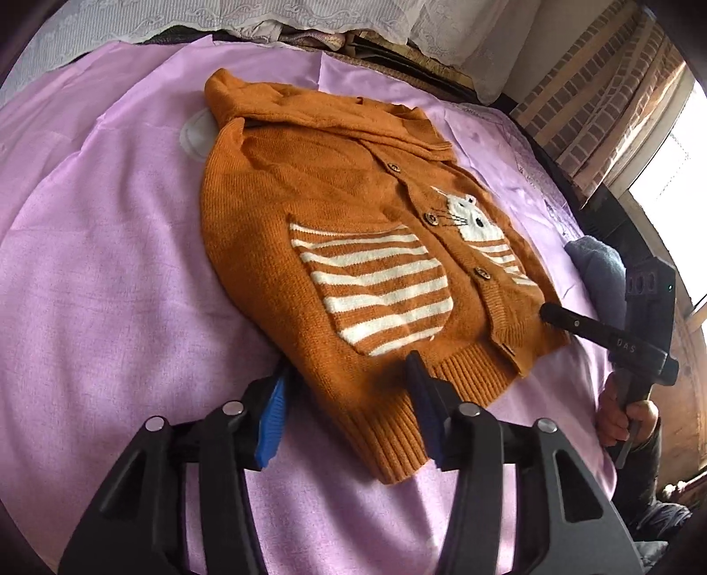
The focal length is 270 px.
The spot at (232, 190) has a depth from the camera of 14.1 cm.
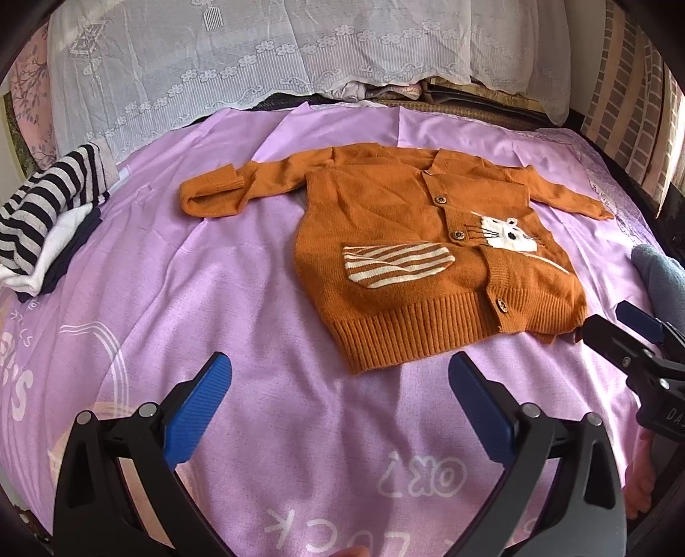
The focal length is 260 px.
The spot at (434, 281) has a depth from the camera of 16.8 cm.
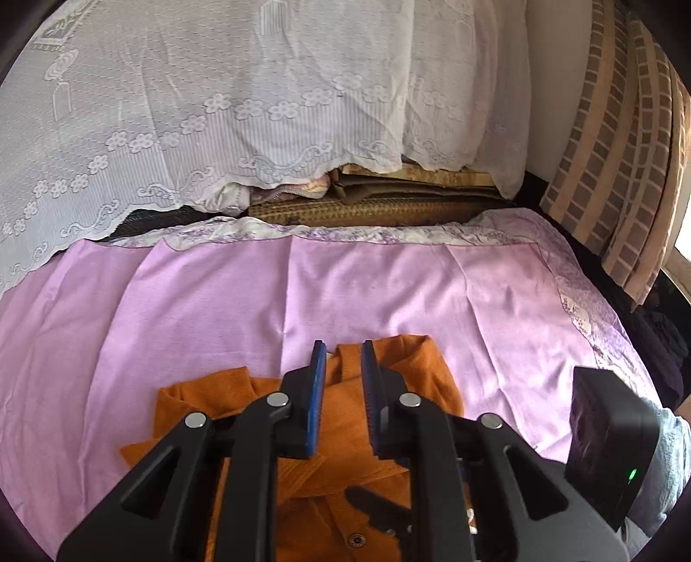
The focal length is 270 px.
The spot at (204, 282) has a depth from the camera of 33.4 cm.
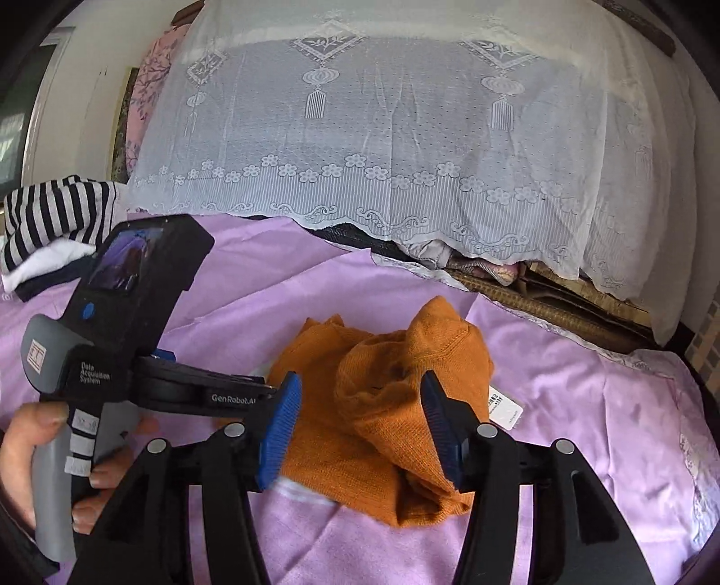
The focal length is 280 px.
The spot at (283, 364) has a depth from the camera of 22.3 cm.
